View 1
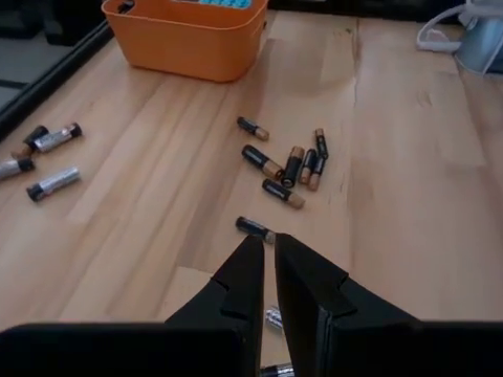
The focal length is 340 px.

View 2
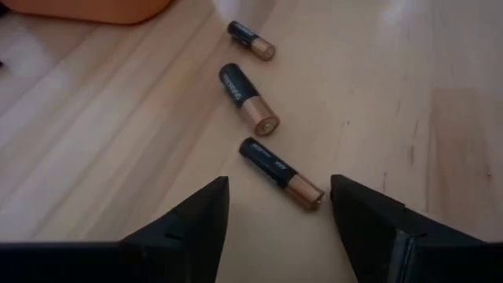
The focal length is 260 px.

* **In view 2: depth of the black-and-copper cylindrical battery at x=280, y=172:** 109 millimetres
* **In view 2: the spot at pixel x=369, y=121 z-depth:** 129 millimetres
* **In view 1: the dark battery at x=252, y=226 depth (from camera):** 293 millimetres
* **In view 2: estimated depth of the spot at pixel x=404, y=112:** 129 millimetres
